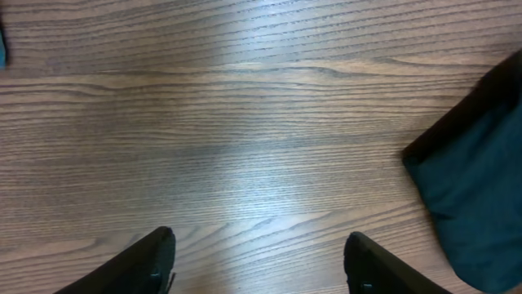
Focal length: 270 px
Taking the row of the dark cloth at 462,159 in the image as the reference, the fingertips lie below it.
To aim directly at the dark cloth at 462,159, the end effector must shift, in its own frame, down.
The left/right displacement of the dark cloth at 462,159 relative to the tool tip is 0.225 m right.
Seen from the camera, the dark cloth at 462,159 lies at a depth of 0.294 m.
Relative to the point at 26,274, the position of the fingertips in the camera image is higher.
